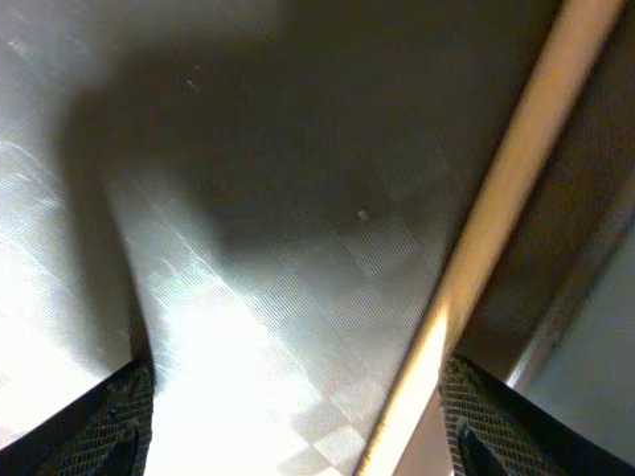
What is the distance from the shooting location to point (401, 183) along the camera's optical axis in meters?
0.083

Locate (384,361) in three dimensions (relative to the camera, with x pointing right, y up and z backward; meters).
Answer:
(0.016, -0.030, -0.104)

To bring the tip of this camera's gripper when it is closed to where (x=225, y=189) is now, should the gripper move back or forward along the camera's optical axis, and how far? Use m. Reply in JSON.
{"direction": "back", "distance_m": 0.018}

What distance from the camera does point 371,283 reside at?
92 mm

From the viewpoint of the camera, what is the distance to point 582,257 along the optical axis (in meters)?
0.094

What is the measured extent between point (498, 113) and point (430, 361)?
57 mm

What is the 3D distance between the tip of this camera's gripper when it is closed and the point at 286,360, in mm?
7

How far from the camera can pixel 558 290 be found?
0.097 metres

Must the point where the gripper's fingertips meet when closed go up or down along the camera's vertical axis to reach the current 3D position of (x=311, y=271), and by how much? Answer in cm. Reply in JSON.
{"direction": "up", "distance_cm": 2.7}

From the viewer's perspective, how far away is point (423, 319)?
100mm

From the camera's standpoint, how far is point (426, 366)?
0.337 ft

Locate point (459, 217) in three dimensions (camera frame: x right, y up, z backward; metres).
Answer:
(0.029, 0.004, -0.088)

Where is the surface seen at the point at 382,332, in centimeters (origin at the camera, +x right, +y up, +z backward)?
(1.5, -2.2, -9.9)

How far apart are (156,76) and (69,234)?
0.109 feet

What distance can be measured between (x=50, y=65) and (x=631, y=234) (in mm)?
113

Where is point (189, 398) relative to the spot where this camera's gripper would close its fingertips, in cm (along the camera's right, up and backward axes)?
(-2.4, -0.3, -0.4)

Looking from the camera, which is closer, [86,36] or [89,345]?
[86,36]

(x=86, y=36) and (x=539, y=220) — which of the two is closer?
(x=86, y=36)

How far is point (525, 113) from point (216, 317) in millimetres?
71

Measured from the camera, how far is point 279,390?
103 mm

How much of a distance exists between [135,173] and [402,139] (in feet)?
0.157

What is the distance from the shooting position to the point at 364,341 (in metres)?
0.100

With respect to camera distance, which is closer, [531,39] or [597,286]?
[531,39]

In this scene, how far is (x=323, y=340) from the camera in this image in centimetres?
9.7
